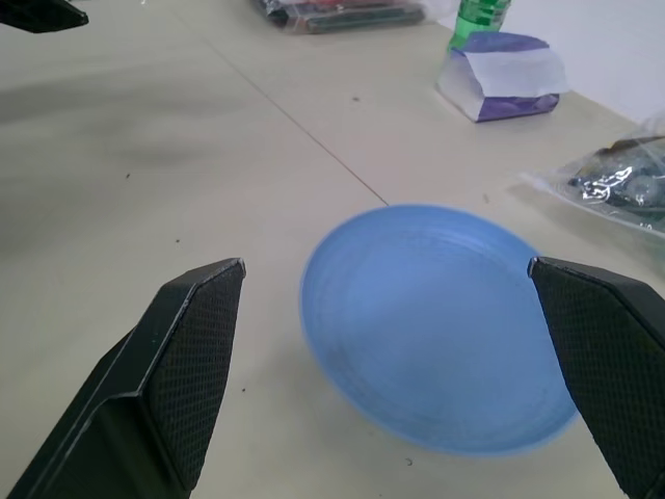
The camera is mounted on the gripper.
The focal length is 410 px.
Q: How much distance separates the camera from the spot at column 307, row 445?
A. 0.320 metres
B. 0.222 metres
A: B. 0.222 metres
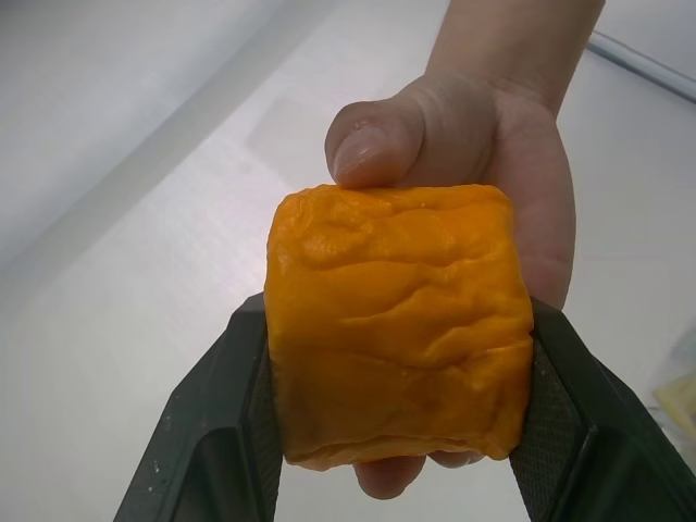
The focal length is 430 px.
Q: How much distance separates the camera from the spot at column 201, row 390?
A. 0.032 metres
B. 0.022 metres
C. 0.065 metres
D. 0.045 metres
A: C. 0.065 metres
